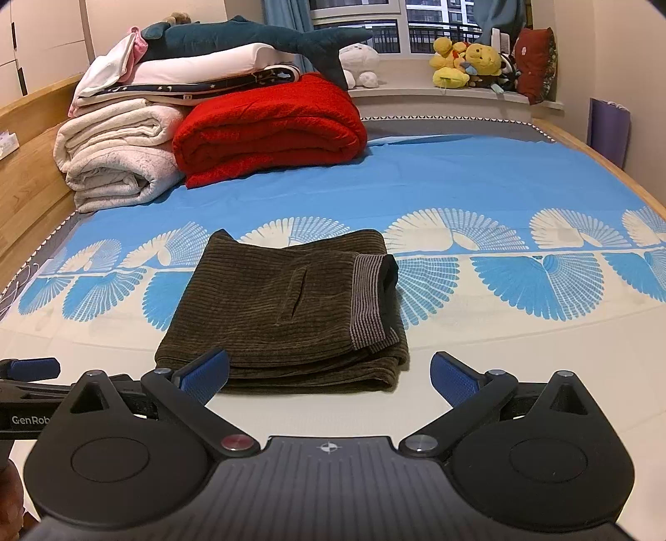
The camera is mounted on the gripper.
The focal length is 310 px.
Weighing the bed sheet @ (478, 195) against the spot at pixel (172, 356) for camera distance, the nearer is the spot at pixel (172, 356).
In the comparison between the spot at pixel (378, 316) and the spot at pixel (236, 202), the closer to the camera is the spot at pixel (378, 316).
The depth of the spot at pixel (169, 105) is eighty centimetres.
